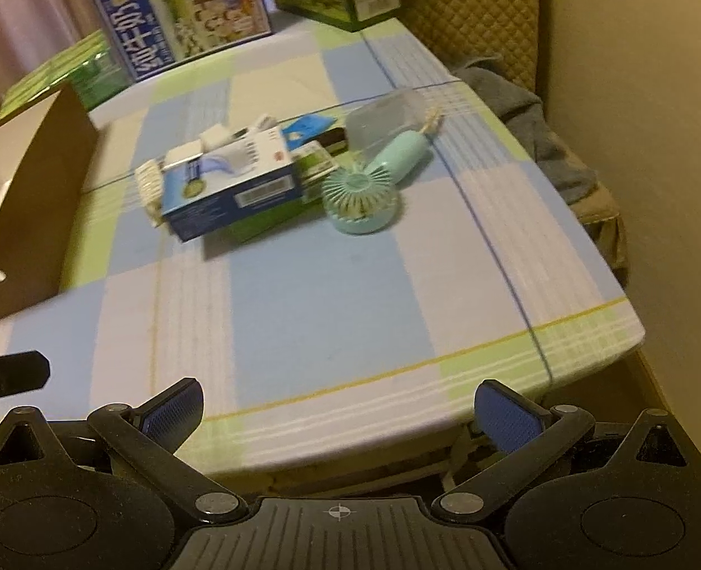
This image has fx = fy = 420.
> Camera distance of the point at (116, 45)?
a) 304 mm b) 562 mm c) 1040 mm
b
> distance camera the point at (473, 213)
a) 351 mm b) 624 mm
a
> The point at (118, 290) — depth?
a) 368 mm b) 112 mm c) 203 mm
a
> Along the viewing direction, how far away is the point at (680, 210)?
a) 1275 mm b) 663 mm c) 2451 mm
b
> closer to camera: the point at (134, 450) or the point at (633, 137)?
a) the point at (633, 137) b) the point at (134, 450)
b
